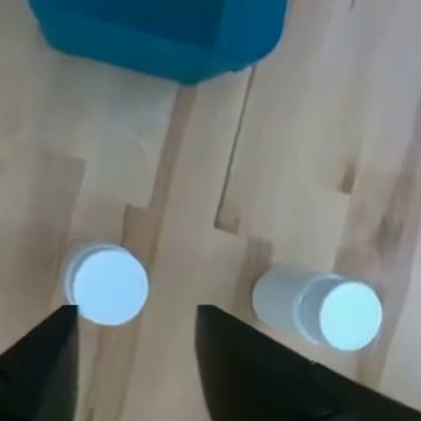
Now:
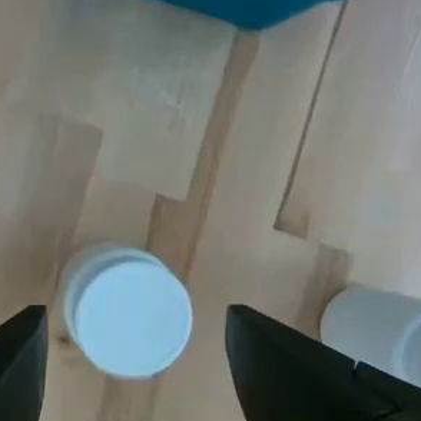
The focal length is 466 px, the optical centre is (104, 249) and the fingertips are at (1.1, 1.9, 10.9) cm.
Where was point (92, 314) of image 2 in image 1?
[84, 284]
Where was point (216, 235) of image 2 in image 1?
[172, 233]
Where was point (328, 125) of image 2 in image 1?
[249, 150]
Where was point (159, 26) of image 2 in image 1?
[124, 85]
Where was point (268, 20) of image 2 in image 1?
[201, 78]
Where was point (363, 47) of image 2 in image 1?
[271, 95]
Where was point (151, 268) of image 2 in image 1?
[119, 254]
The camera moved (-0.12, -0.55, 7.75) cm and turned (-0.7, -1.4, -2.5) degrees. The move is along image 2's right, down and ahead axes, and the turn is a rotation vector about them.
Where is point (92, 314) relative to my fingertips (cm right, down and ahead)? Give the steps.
Match in image 1: (84, 284)
Lens distortion: small
Corrected for the turn = (84, 284) rotated by (0.7, 1.4, 2.5) degrees = (94, 278)
Parallax in y = 278 - 314 = -36 px
Pixels from centre = 278 - 249 = 29 px
Depth = (focal length * move down - pixels from centre * move ahead) / parallax = (466 * (-0.55) - 29 * 7.75) / (-36) = (-256.3 - 224.75) / (-36) = -481.05 / (-36) = 13.4 cm
Right of the camera = (x - centre x) * depth / focal length = (92 - 104) * 13.4 / 466 = -0.3 cm
Down from the camera = (y - centre y) * depth / focal length = (314 - 249) * 13.4 / 466 = 1.9 cm
Offset = (right, down, depth) - fingertips = (-0.3, 1.9, 13.4) - (1.1, 1.9, 10.9) = (-1.4, 0.0, 2.5) cm
Would the fingertips close on that exact spot? no
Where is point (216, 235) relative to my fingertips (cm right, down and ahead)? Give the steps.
Match in image 1: (172, 233)
Lens distortion: small
Corrected for the turn = (172, 233) rotated by (0.7, 1.4, 2.5) degrees = (184, 230)
Parallax in x = 184 - 216 = -32 px
Pixels from centre = 184 - 104 = 80 px
Depth = (focal length * move right - pixels from centre * move ahead) / parallax = (466 * (-0.12) - 80 * 7.75) / (-32) = (-55.92 - 620) / (-32) = -675.92 / (-32) = 21.1 cm
Right of the camera = (x - centre x) * depth / focal length = (216 - 104) * 21.1 / 466 = 5.1 cm
Down from the camera = (y - centre y) * depth / focal length = (235 - 249) * 21.1 / 466 = -0.6 cm
Offset = (right, down, depth) - fingertips = (5.1, -0.6, 21.1) - (1.1, 1.9, 10.9) = (4.0, -2.5, 10.2) cm
Would the fingertips close on that exact spot? no
